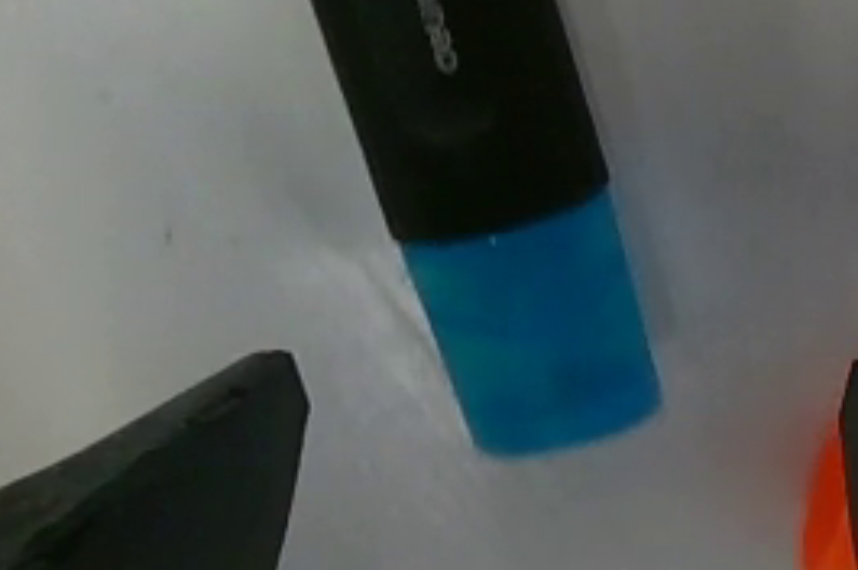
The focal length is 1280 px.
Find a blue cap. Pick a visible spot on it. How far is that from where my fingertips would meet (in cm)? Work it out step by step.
Where the fingertips would meet: pixel (564, 387), depth ~ 14.9 cm
Blue cap: pixel (532, 306), depth ~ 15.3 cm
Ahead = object depth - fingertip depth = 15.3 - 14.9 = 0.4 cm
Right of the fingertips ~ -0.4 cm
Down from the fingertips ~ -0.9 cm
Total distance = sqrt(ahead**2 + right**2 + down**2) = sqrt(0.4**2 + (-0.4)**2 + (-0.9)**2) = 1.1 cm
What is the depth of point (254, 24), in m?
0.15
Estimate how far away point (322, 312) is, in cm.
17.1
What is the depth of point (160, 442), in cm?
11.2
